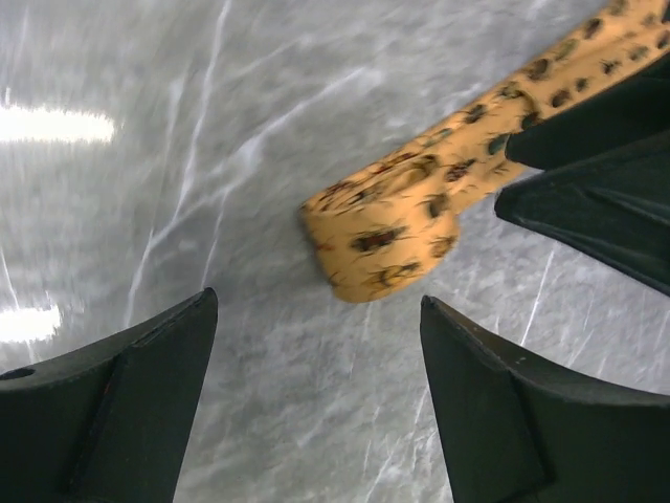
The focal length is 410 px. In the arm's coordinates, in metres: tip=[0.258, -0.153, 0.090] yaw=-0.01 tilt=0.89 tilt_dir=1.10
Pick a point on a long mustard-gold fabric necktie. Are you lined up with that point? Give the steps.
Long mustard-gold fabric necktie: at (382, 225)
Spot straight below the gripper: (251, 272)
Gap right in the picture: about 0.045 m
Gap up in the picture: about 0.026 m
Picture right, in the arm's axes = (cos(yaw), sin(yaw)) = (cos(-0.01), sin(-0.01)) = (1.000, -0.010)
Picture up, in the arm's axes = (-sin(yaw), cos(yaw)) = (0.010, 1.000)
Move = gap right * picture right + gap up * picture up = 0.045 * (1.000, -0.010) + 0.026 * (0.010, 1.000) = (0.045, 0.026) m
New position = tip + move = (0.258, -0.153) + (0.045, 0.026) = (0.303, -0.127) m
Distance to move = sqrt(0.045^2 + 0.026^2) = 0.052 m
Lined up (within 0.02 m)? 0.052 >= 0.02, so no
